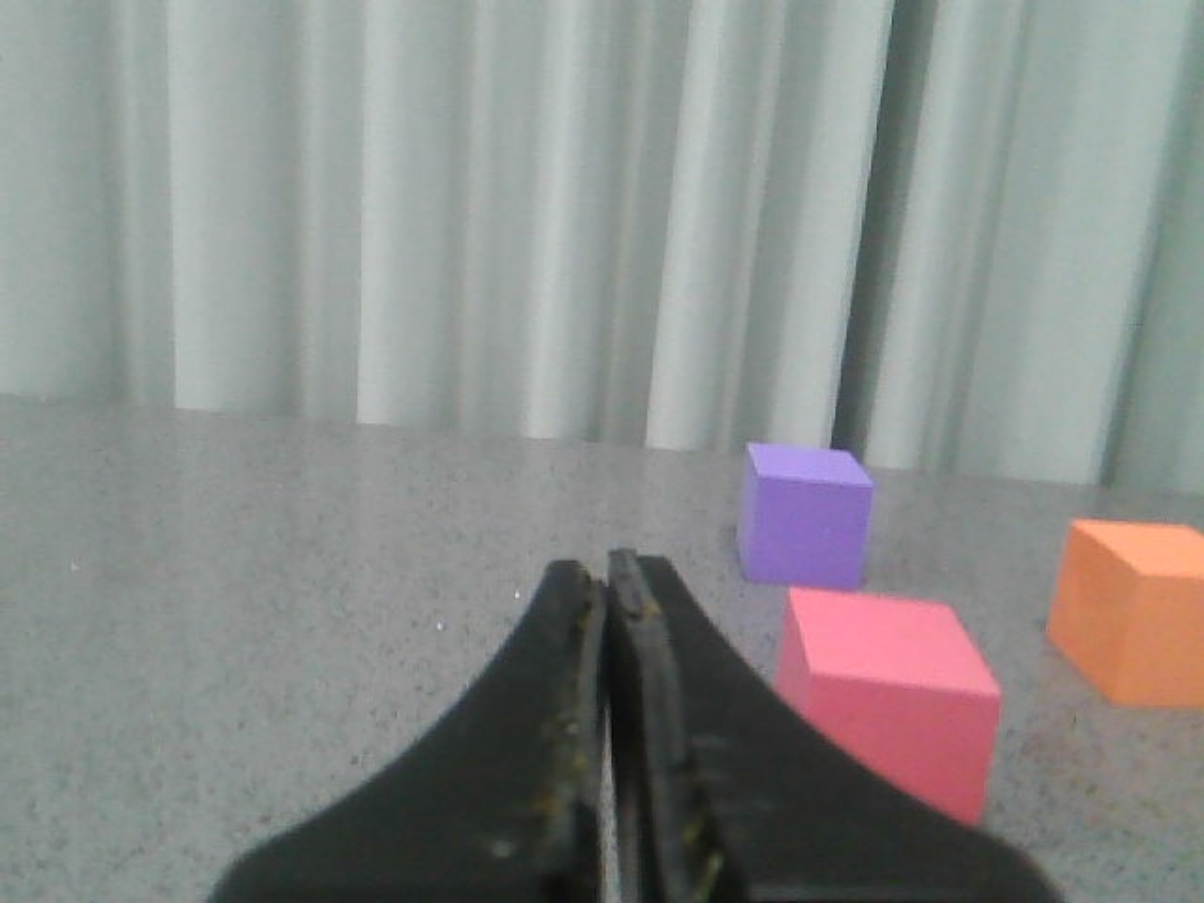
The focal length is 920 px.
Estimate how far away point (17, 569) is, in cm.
45.0
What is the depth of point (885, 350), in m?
0.72
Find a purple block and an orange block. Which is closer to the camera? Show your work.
Purple block: at (806, 512), depth ≈ 48.9 cm
Orange block: at (1135, 610), depth ≈ 39.9 cm
Compare the depths: 39.9 < 48.9
Answer: orange block
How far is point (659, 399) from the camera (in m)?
0.73
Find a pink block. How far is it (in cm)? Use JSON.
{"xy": [885, 693], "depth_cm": 29.4}
